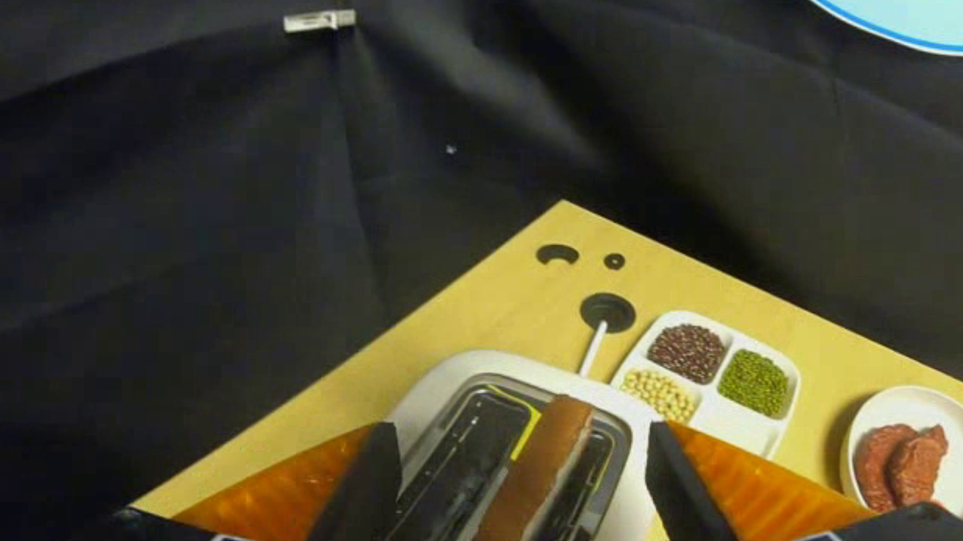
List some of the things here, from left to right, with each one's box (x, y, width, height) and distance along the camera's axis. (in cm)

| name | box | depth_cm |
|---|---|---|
| black ladle | [577, 293, 60, 84] | 48.2 |
| white divided dish | [611, 310, 190, 148] | 37.2 |
| raw meat piece | [854, 424, 64, 89] | 33.0 |
| raw meat piece | [887, 426, 62, 81] | 29.9 |

